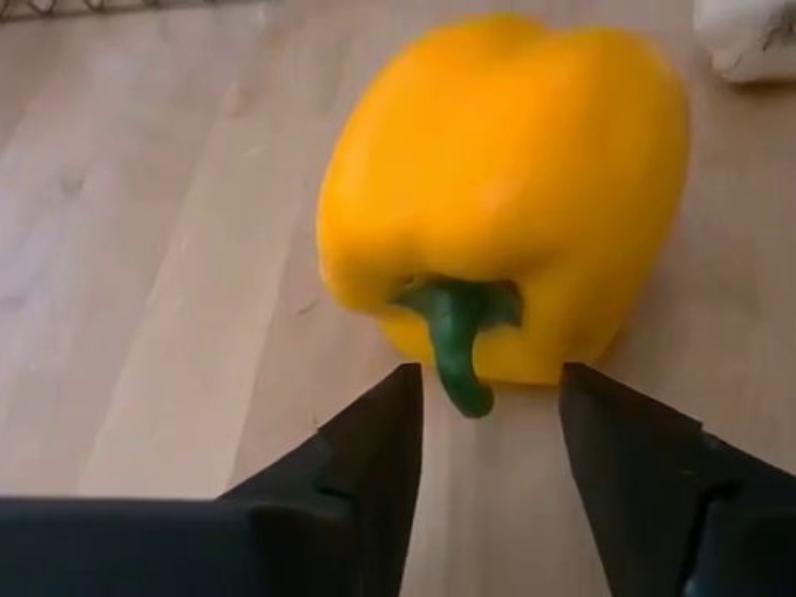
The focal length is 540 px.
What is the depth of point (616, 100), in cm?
9.3
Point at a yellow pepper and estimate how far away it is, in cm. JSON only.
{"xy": [508, 173], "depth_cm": 8.9}
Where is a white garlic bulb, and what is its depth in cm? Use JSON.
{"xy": [768, 38], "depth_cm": 15.8}
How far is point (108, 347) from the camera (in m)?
0.171
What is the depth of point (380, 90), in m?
0.104
